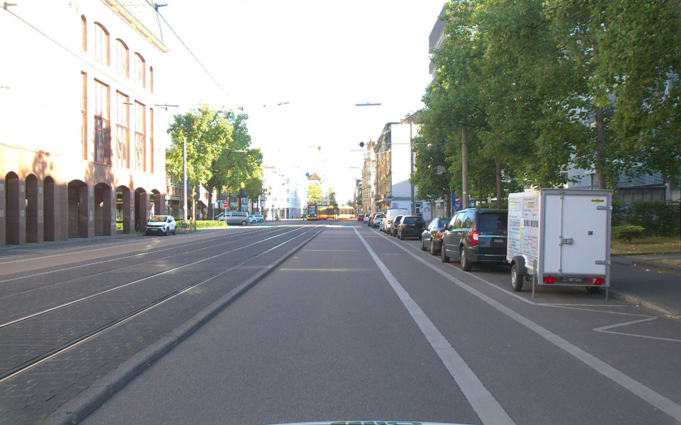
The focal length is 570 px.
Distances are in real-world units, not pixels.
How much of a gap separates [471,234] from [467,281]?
2.29 m

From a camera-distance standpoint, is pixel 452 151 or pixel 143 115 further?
pixel 143 115

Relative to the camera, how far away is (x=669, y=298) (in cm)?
1029

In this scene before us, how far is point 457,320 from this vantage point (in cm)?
850

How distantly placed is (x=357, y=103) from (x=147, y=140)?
70.2 feet

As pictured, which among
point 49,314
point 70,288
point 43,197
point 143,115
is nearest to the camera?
point 49,314

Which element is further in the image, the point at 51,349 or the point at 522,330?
the point at 522,330

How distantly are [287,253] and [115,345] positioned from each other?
14500 millimetres

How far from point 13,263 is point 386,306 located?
16.9 meters

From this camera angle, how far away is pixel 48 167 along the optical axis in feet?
106

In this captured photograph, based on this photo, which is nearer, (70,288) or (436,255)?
(70,288)

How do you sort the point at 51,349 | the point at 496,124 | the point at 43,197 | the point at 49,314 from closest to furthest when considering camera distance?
the point at 51,349, the point at 49,314, the point at 496,124, the point at 43,197

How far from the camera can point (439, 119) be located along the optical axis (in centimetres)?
3401

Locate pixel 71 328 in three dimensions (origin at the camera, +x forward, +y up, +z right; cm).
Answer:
(752, -149, -360)

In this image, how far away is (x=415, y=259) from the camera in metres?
20.4

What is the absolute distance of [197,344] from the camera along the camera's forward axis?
6.72 meters

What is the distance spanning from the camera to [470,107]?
3318cm

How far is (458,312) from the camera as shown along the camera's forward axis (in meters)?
9.16

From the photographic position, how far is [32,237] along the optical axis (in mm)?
31322

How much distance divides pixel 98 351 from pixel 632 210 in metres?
27.4

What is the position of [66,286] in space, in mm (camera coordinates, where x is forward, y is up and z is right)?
(11879, -1540, -5808)

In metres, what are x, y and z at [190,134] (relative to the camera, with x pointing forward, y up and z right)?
(75.42, 9.34, -20.47)

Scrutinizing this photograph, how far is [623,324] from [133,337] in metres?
6.76
